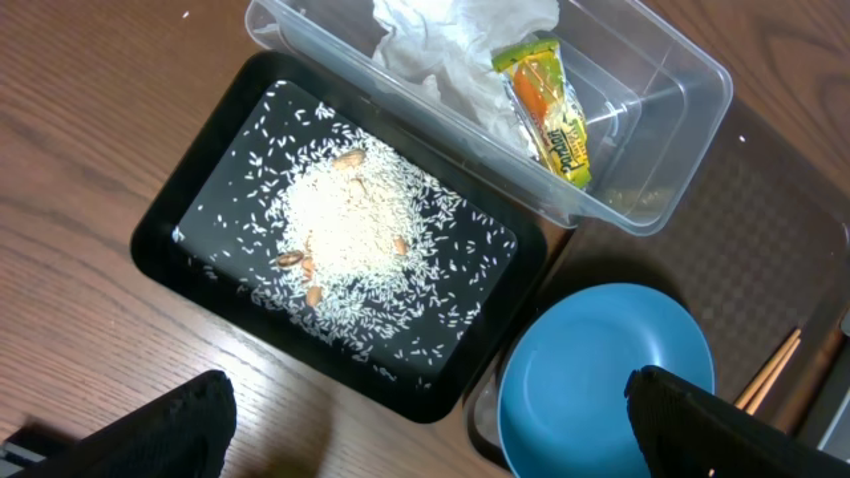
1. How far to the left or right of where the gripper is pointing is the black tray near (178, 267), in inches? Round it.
To be in line with the black tray near (178, 267), the fingertips should slide 8 in to the left.
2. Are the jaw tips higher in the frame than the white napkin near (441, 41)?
No.
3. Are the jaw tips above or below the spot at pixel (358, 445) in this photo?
The jaw tips appear above the spot at pixel (358, 445) in the photo.
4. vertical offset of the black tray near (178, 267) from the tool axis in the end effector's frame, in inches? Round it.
In the end effector's frame, the vertical correction needed to align with the black tray near (178, 267) is 4 in down.
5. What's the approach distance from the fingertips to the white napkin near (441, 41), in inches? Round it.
For the fingertips to be even with the white napkin, the arm must advance 12 in.
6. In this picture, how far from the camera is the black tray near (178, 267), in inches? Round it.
From the lens, the black tray near (178, 267) is about 13 in away.
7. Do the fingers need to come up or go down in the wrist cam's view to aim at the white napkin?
As shown by the wrist cam, the gripper reaches the white napkin in aim by moving up.
